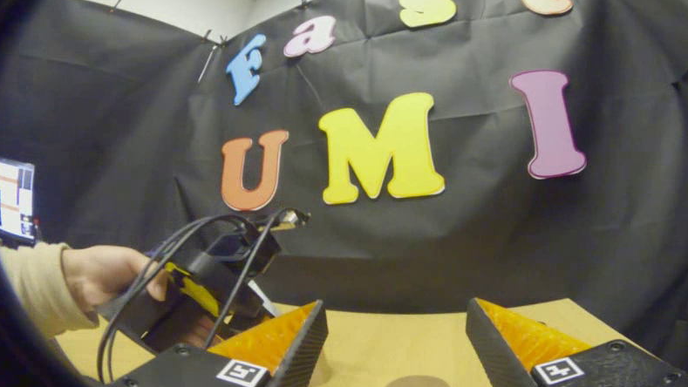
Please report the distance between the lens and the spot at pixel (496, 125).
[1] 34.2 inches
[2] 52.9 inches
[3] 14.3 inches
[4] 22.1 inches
4

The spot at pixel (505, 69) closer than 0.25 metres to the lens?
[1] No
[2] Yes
1

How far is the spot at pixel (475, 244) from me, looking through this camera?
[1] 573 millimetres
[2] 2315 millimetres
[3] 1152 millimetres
1

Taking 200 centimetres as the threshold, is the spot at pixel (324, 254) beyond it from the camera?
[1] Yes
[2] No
2

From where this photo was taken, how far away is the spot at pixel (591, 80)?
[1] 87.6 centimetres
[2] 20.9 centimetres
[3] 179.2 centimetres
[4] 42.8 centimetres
4

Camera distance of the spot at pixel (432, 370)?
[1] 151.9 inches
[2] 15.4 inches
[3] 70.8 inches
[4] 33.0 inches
2

